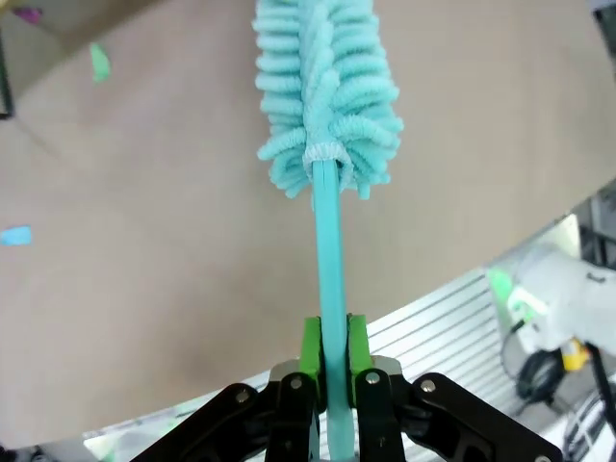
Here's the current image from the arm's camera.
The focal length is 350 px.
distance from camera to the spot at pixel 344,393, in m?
About 0.124 metres.
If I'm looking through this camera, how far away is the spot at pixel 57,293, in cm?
Approximately 32.1 centimetres.
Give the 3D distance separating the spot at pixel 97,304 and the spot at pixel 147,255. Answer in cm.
Around 8.9 centimetres.
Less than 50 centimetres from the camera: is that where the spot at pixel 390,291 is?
yes
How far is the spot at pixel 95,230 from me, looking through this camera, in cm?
31.5 centimetres from the camera.
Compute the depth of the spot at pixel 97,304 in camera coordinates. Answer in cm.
It's 33.1 centimetres away.
